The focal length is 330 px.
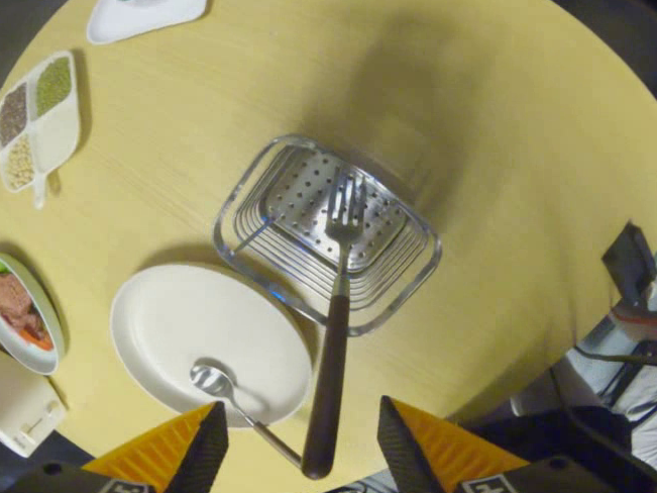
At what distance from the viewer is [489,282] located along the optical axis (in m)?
0.25

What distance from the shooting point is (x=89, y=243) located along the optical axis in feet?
0.90

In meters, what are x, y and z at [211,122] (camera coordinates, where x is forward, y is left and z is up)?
(0.238, 0.091, 0.117)

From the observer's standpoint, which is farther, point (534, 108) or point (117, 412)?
point (117, 412)

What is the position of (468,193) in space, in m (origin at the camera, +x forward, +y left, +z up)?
(0.234, -0.106, 0.049)

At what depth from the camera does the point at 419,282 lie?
0.839ft

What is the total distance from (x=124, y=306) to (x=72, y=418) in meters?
0.42

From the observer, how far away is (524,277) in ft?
0.81

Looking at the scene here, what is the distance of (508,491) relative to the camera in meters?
0.05

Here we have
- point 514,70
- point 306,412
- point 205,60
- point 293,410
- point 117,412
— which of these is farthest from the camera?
point 117,412

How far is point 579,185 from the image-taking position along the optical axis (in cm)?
22.0

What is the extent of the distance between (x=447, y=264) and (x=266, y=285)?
14.5cm

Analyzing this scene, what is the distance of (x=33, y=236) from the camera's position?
27.8 centimetres

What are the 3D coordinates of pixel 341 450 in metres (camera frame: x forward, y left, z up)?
(0.319, -0.019, -0.271)

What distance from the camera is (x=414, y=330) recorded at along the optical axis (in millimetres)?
268

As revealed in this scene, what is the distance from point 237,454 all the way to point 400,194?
1.338 feet

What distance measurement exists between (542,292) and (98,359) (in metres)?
0.50

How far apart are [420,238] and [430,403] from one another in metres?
0.19

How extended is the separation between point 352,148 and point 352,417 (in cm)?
29.4

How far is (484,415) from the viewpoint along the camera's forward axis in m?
0.29

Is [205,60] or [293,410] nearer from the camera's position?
[205,60]

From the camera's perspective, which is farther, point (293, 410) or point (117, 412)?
point (117, 412)

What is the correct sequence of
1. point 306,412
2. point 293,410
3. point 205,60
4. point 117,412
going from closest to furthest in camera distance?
point 205,60
point 293,410
point 306,412
point 117,412
